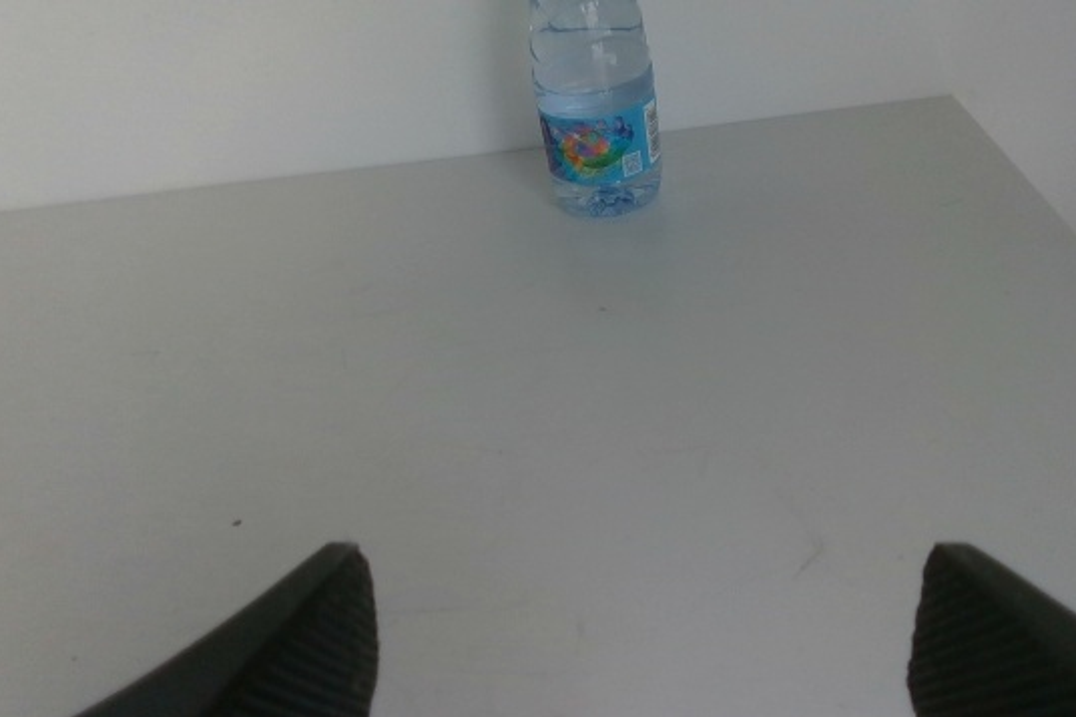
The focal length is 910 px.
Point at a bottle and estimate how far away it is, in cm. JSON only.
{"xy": [591, 61], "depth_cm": 47.2}
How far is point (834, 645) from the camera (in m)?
0.273
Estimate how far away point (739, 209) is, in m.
0.508
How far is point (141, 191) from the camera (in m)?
0.635
